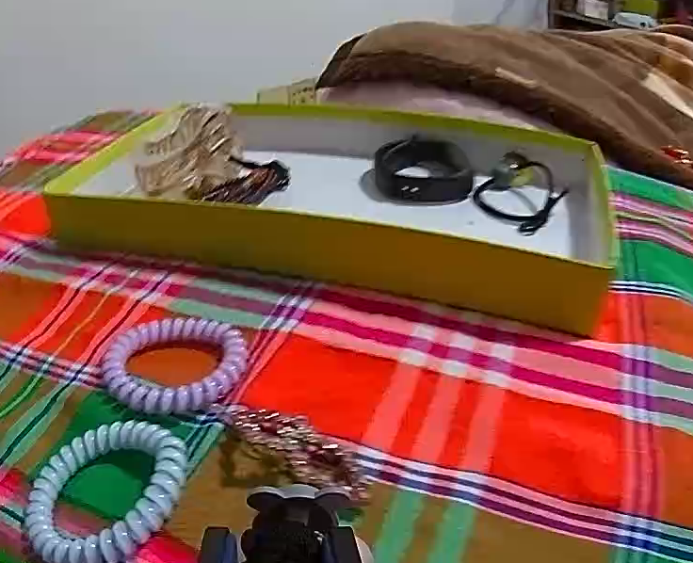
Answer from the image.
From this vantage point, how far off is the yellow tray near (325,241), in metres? The depth is 0.239 metres.
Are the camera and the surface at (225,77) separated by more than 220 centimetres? No
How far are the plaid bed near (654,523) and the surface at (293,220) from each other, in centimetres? I get 17.5 centimetres.
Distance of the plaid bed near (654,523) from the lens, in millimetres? Looks like 147 millimetres.
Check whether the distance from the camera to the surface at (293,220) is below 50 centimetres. Yes
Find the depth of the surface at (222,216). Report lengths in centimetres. About 24.8 centimetres.
